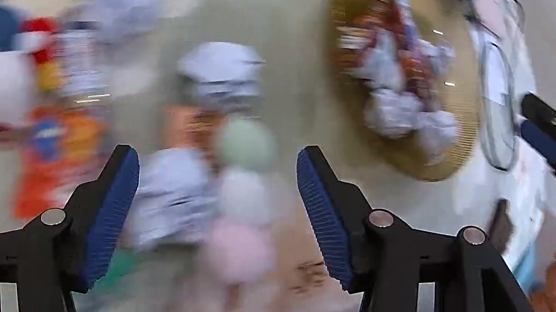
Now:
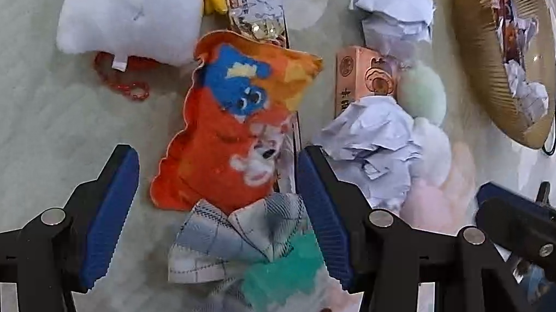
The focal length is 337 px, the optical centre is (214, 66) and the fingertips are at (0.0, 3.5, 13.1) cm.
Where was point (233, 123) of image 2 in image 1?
[47, 168]
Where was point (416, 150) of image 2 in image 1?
[214, 195]
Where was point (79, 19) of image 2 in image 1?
out of view
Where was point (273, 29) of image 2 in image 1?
[83, 100]
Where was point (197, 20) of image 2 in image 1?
[26, 99]
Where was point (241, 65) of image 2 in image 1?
[53, 128]
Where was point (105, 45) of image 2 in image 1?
out of view
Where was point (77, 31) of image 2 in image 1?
out of view
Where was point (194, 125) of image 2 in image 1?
[29, 168]
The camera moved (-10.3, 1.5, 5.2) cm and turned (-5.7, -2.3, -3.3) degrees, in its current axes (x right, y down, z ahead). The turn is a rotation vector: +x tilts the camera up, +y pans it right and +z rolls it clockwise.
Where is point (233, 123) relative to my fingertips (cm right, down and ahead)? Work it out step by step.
Match in image 1: (47, 168)
Lens distortion: too large to triangulate
Depth by eye ≈ 13.3 cm
Right of the camera = (x - centre x) * depth / focal length = (233 - 214) * 13.3 / 337 = 0.7 cm
Down from the camera = (y - centre y) * depth / focal length = (123 - 66) * 13.3 / 337 = 2.2 cm
From the fingertips = (right, down, depth) - fingertips = (0.7, 2.2, 13.3) - (0.0, 3.5, 13.1) = (0.7, -1.3, 0.2) cm
Would the fingertips close on that exact spot? maybe
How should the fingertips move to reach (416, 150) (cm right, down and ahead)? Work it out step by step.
Match in image 1: (214, 195)
Lens distortion: too large to triangulate
Depth by eye ≈ 14.0 cm
Right of the camera ≈ 9.9 cm
Down from the camera ≈ 4.1 cm
From the fingertips = (right, down, depth) - fingertips = (9.9, 4.1, 14.0) - (0.0, 3.5, 13.1) = (9.9, 0.6, 0.9) cm
Would the fingertips close on that exact spot? no
